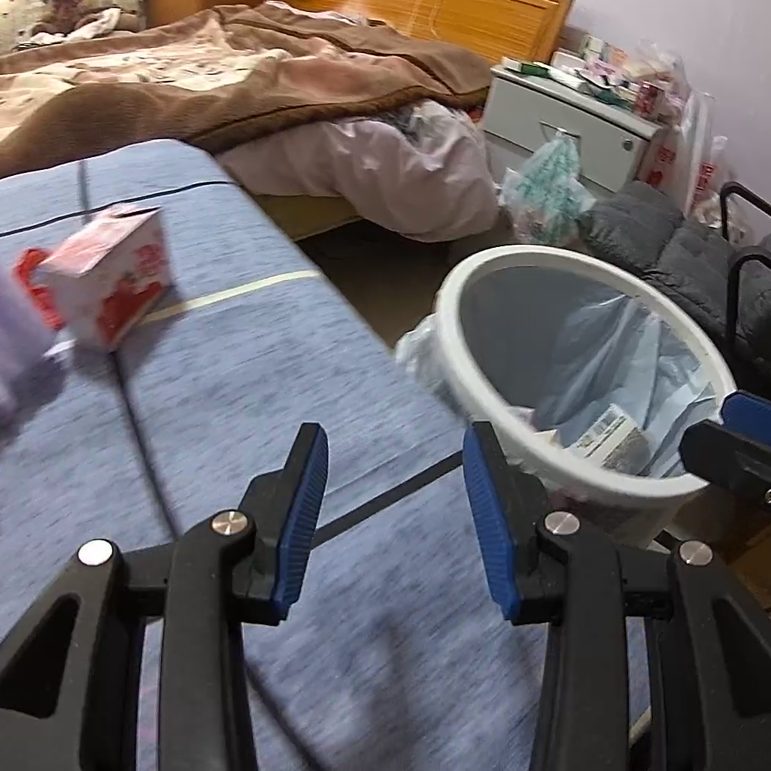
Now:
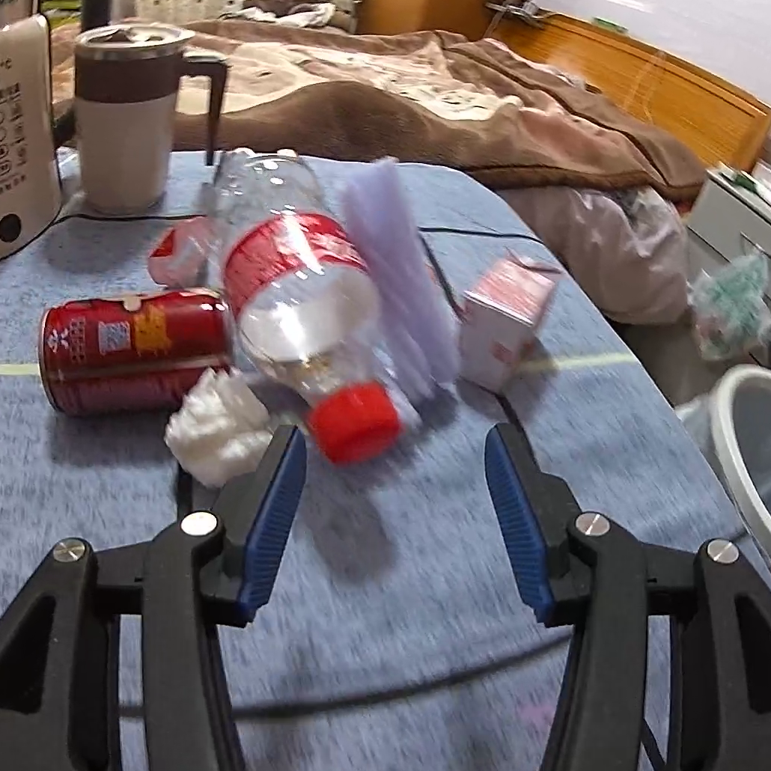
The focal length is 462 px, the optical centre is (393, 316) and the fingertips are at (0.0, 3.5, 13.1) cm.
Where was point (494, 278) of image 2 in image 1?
[72, 241]
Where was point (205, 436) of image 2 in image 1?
out of view
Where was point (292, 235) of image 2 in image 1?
out of view
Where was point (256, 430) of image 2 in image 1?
out of view
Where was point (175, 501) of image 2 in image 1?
out of view
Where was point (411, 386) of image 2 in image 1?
[2, 367]
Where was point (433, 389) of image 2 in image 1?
[26, 365]
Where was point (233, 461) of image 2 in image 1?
out of view
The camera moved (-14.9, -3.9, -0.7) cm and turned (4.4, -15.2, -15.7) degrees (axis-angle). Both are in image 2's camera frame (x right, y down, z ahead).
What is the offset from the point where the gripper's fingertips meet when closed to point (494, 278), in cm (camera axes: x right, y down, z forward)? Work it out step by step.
Match in image 1: (72, 241)
Lens distortion: too large to triangulate
Depth by eye ≈ 24.2 cm
Right of the camera = (x - centre x) * depth / focal length = (494 - 393) * 24.2 / 462 = 5.3 cm
Down from the camera = (y - centre y) * depth / focal length = (278 - 316) * 24.2 / 462 = -2.0 cm
From the fingertips = (right, down, depth) - fingertips = (5.3, -2.0, 24.2) - (0.0, 3.5, 13.1) = (5.3, -5.5, 11.1) cm
If I closed now, would that point be between the fingertips? no
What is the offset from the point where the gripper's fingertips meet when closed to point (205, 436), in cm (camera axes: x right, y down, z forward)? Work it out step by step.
Match in image 1: out of view, so can't triangulate
Depth by eye ≈ 15.3 cm
Right of the camera ≈ -6.8 cm
Down from the camera ≈ 4.3 cm
From the fingertips = (right, down, depth) - fingertips = (-6.8, 4.3, 15.3) - (0.0, 3.5, 13.1) = (-6.8, 0.8, 2.2) cm
If I closed now, would that point be between the fingertips? no
